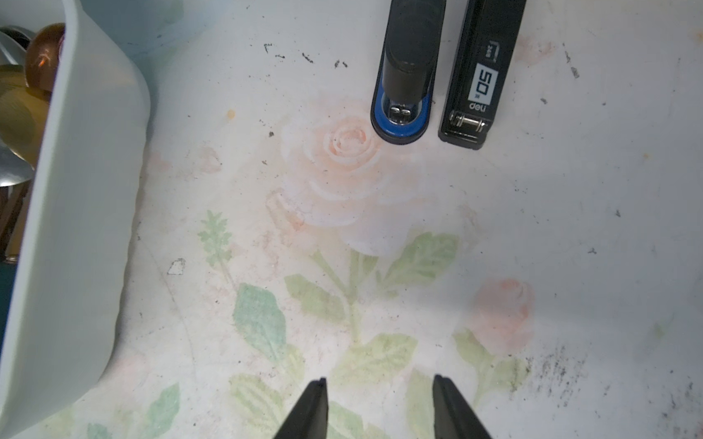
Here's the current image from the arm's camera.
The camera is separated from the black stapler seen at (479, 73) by 16 cm.
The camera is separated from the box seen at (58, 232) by 14 cm.
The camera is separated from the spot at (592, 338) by 17 cm.
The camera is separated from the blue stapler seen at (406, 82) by 15 cm.
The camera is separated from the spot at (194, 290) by 19 cm.
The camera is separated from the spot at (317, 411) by 8 cm.
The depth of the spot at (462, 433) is 6 cm.
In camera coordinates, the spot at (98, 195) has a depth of 16 cm.
